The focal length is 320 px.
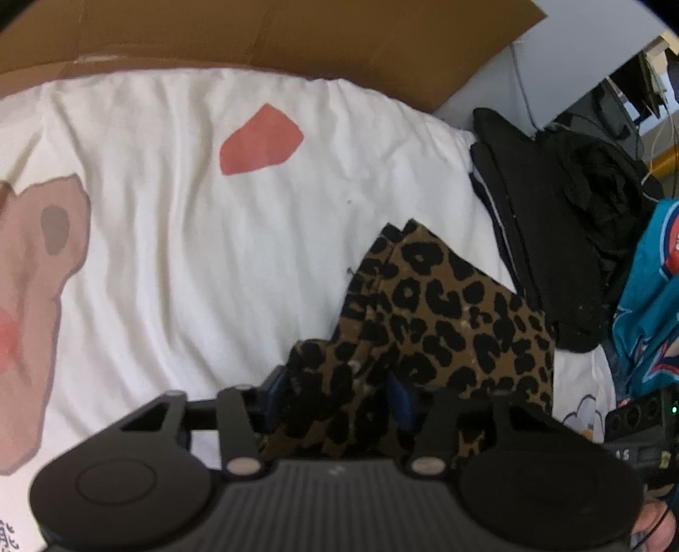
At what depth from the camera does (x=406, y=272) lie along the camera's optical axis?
0.192 m

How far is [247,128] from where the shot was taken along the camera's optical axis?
0.718ft

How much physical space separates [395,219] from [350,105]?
134 millimetres

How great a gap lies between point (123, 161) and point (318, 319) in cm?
16.7

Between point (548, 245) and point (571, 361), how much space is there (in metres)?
0.137

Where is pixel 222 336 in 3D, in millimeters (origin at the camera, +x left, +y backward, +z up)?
(57, -149, -23)

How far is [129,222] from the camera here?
148 millimetres

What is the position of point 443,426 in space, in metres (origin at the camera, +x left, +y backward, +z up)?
(-0.028, -0.075, -0.036)

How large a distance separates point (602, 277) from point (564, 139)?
238 millimetres

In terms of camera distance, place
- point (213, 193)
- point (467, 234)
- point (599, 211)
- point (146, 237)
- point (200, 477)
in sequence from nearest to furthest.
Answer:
point (200, 477) → point (146, 237) → point (213, 193) → point (467, 234) → point (599, 211)

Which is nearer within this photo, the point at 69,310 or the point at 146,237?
the point at 69,310

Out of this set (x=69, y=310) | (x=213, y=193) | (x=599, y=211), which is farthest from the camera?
(x=599, y=211)

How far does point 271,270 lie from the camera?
17.7cm

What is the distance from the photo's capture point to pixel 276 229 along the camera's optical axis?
0.629ft

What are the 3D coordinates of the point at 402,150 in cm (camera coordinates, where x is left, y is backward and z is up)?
(-6.2, -27.6, 13.4)

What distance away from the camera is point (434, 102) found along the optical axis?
34.2 cm

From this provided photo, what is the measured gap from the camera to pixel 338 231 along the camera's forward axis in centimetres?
21.5

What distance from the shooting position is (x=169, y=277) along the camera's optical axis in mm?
147

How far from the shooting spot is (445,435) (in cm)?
7.1

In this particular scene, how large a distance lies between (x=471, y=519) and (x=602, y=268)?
1.774 ft

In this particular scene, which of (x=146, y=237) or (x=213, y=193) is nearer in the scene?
(x=146, y=237)

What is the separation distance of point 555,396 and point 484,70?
393mm

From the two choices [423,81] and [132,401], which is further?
[423,81]
